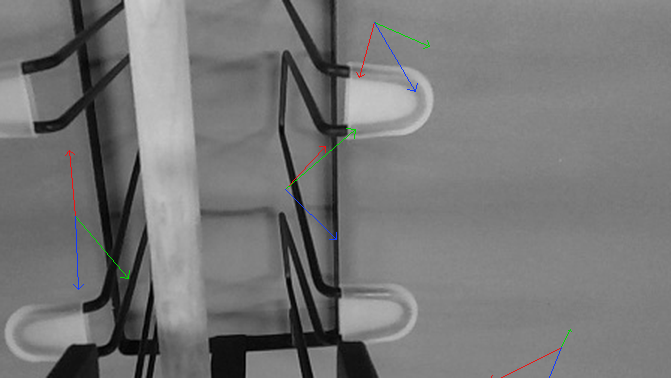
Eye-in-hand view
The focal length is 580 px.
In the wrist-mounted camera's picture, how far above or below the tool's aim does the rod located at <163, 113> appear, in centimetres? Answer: up: 7.3
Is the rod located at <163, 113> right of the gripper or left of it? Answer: left
